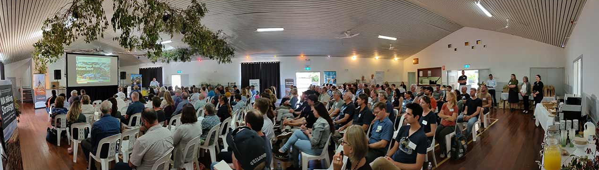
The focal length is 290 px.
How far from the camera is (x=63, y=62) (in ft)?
49.8

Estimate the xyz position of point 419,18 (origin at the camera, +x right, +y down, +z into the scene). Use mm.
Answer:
(4308, -2406, 10544)

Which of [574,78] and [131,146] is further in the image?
[574,78]

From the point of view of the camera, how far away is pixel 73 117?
4806 millimetres

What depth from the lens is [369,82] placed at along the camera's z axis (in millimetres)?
17228

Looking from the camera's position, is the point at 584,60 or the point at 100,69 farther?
the point at 100,69

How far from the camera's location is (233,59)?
16638 millimetres

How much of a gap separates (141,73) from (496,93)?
21281mm

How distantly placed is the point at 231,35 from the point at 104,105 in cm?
798

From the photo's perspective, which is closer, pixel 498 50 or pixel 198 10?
pixel 198 10

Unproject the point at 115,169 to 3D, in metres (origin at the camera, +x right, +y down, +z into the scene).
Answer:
(-1.90, 0.87, 2.99)

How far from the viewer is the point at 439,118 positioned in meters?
6.16

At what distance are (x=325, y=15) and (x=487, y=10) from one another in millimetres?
4429

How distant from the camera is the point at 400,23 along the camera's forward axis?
10.6 metres

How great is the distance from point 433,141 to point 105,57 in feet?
42.7

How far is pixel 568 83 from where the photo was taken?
9.27 meters

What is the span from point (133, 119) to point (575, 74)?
10.4m

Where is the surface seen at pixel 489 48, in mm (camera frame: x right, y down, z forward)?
(8412, -1623, 12994)

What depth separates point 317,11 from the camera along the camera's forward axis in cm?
910

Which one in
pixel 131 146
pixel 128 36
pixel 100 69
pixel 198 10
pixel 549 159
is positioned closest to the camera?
pixel 549 159

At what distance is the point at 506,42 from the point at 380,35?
555 centimetres

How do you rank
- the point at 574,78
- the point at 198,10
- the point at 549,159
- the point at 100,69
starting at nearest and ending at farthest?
the point at 549,159, the point at 198,10, the point at 574,78, the point at 100,69

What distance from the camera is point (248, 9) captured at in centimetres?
878
